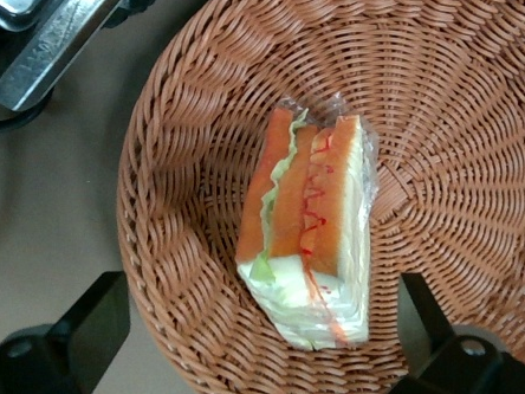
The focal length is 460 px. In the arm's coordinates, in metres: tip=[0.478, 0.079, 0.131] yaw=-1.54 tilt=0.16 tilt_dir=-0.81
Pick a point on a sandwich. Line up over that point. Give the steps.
Sandwich: pixel (302, 258)
Spot straight below the gripper: (265, 271)
Error right in the picture ≈ 0.013 m
Error up in the picture ≈ 0.006 m
Picture right, in the arm's axes = (cos(yaw), sin(yaw)) = (cos(-1.54), sin(-1.54)) = (0.031, -1.000)
Picture up, in the arm's axes = (-sin(yaw), cos(yaw)) = (1.000, 0.031)
Move = error right * picture right + error up * picture up = 0.013 * (0.031, -1.000) + 0.006 * (1.000, 0.031) = (0.006, -0.013) m
Target = tip + move = (0.478, 0.079) + (0.006, -0.013) = (0.484, 0.066) m
Length of the move = sqrt(0.006^2 + (-0.013)^2) = 0.014 m
Lined up to begin with (within 0.02 m)? 0.014 < 0.02, so yes
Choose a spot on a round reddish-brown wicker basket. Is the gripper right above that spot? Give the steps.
Round reddish-brown wicker basket: pixel (493, 96)
Spot straight below the gripper: (265, 271)
Error right in the picture ≈ 0.150 m
Error up in the picture ≈ 0.067 m
Picture right, in the arm's axes = (cos(yaw), sin(yaw)) = (cos(-1.54), sin(-1.54)) = (0.031, -1.000)
Picture up, in the arm's axes = (-sin(yaw), cos(yaw)) = (1.000, 0.031)
Move = error right * picture right + error up * picture up = 0.150 * (0.031, -1.000) + 0.067 * (1.000, 0.031) = (0.072, -0.148) m
Target = tip + move = (0.478, 0.079) + (0.072, -0.148) = (0.550, -0.069) m
Length of the move = sqrt(0.072^2 + (-0.148)^2) = 0.165 m
Lined up (within 0.02 m)? 0.165 >= 0.02, so no
